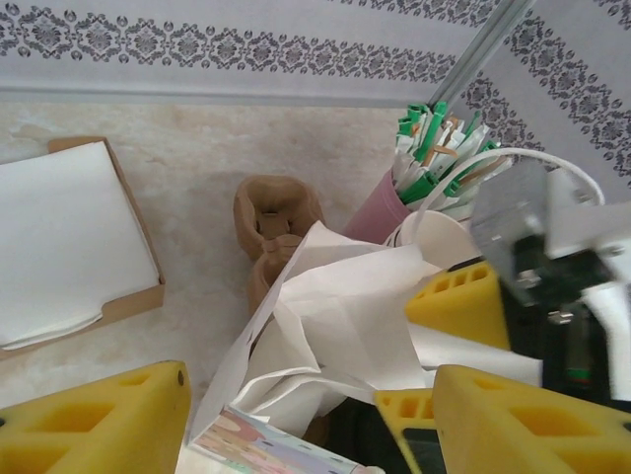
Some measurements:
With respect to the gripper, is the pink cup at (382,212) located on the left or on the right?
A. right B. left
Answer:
A
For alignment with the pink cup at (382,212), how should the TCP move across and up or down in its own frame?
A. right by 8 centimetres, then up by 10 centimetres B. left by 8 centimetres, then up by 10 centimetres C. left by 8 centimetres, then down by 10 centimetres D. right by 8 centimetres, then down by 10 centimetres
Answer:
D
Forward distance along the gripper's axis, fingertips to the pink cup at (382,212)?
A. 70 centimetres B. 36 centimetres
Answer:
B
